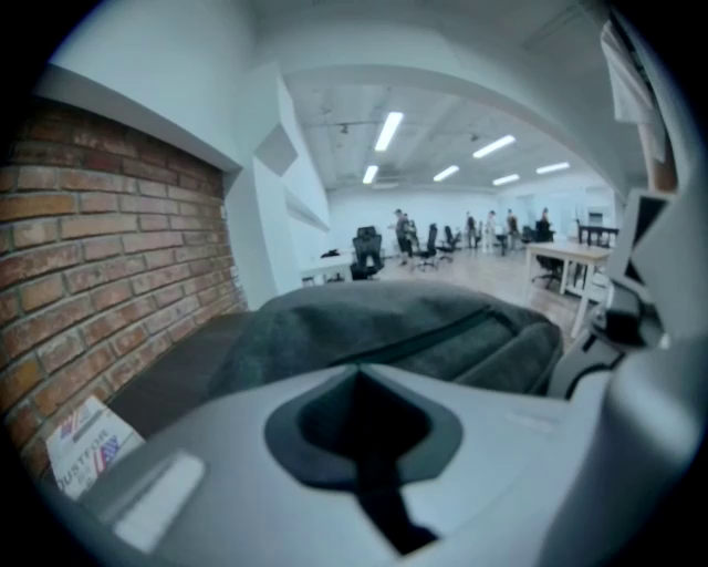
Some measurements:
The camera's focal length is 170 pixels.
The photo places the surface at x=485, y=155 at a depth of 2.80 metres.
Out of the surface at x=483, y=154 and the surface at x=263, y=226, closest to the camera is the surface at x=263, y=226.
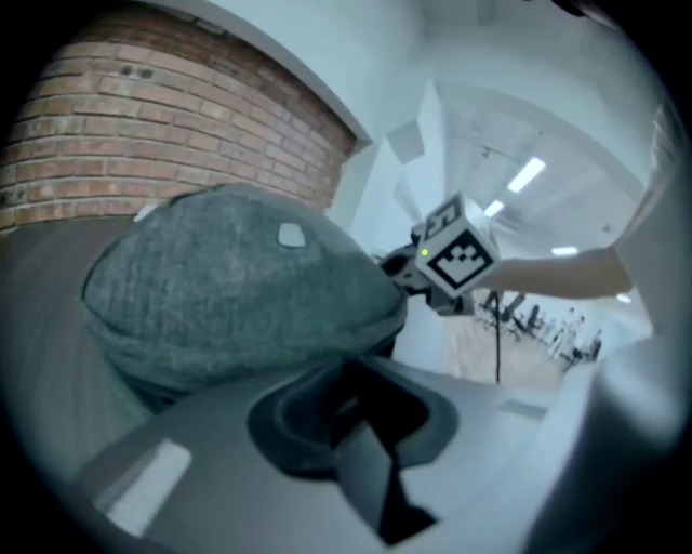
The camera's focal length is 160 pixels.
The photo places the surface at x=438, y=264 at a depth of 0.15 metres.
Out of the surface at x=440, y=226 and the surface at x=489, y=365, closest to the camera is the surface at x=440, y=226.
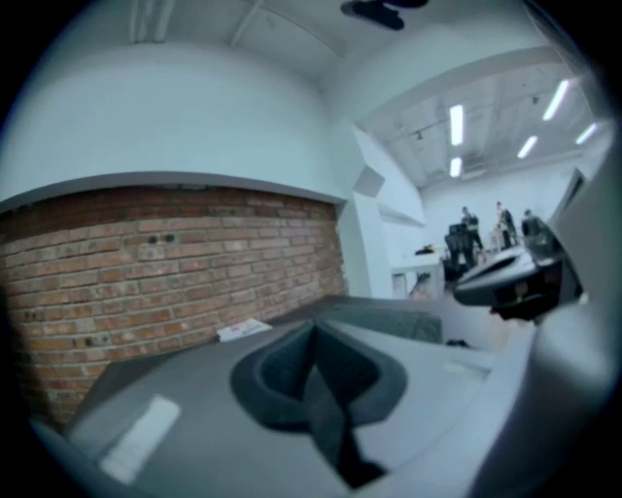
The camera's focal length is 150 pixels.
The photo places the surface at x=312, y=255 at a depth of 0.93 metres.
Out of the surface at x=386, y=266 and the surface at x=194, y=249, closest to the camera is the surface at x=194, y=249.
